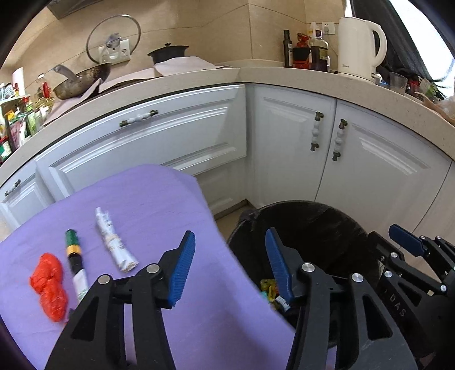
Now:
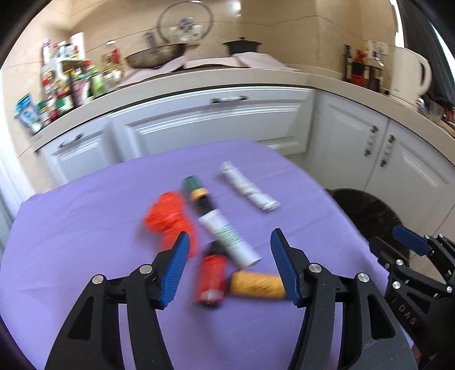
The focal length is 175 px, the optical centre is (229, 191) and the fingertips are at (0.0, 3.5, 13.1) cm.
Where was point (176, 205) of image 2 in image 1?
[45, 269]
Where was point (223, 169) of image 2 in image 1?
[96, 217]
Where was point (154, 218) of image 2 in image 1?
[33, 281]
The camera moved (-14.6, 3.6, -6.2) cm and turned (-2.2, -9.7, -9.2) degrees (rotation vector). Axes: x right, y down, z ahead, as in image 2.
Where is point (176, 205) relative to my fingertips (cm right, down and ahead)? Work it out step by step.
Match in image 1: (45, 269)
Lens distortion: too large to triangulate
Depth ~ 19.8 cm
Right of the camera ~ -6.2 cm
Down from the camera ~ 1.7 cm
Offset = (right, down, depth) - fingertips = (-6.2, 1.7, 19.8) - (0.0, 3.5, 13.1) = (-6.2, -1.8, 6.7) cm
Would closing now pinch that exact spot? no
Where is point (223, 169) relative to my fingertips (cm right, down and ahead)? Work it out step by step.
Match in image 1: (96, 217)
Lens distortion: too large to triangulate
Depth ~ 28.5 cm
Right of the camera = (x - centre x) * depth / focal length = (223 - 229) * 28.5 / 175 = -1.0 cm
Down from the camera = (y - centre y) * depth / focal length = (169 - 191) * 28.5 / 175 = -3.6 cm
Offset = (right, down, depth) - fingertips = (-1.0, -3.6, 28.5) - (0.0, 3.5, 13.1) = (-1.0, -7.1, 15.4) cm
Would closing now pinch that exact spot? no
